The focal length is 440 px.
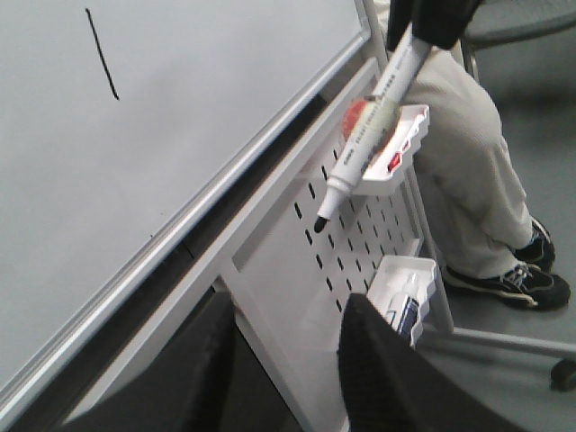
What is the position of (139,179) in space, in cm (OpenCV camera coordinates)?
(-11.3, -1.4, 33.6)

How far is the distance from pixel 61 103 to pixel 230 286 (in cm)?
21.0

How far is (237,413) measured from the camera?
453mm

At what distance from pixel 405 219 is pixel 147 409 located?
0.814 metres

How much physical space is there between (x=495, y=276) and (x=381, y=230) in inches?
25.57

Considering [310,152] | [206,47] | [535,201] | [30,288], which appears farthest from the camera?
[535,201]

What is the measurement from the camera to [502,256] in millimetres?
1176

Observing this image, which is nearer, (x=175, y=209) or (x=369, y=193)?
(x=175, y=209)

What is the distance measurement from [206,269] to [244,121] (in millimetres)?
150

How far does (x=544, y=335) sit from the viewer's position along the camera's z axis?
111.0 centimetres

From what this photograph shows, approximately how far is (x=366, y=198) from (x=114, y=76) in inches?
17.97

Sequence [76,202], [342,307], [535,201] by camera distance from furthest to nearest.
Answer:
1. [535,201]
2. [342,307]
3. [76,202]

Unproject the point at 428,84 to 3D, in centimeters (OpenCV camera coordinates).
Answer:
(23.1, -18.7, 73.3)

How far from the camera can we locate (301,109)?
0.517 meters

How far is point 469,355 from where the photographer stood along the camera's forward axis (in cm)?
110.6

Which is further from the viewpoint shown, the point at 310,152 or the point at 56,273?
the point at 310,152

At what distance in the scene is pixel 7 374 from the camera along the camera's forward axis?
0.863 ft

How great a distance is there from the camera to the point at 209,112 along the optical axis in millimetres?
398

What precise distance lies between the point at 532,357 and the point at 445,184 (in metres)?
0.475

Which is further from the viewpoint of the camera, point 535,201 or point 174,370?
point 535,201

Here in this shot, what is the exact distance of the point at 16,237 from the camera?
0.266 m

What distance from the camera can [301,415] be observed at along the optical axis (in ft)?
1.746

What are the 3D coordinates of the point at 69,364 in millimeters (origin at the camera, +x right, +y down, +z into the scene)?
(-143, 108, 292)
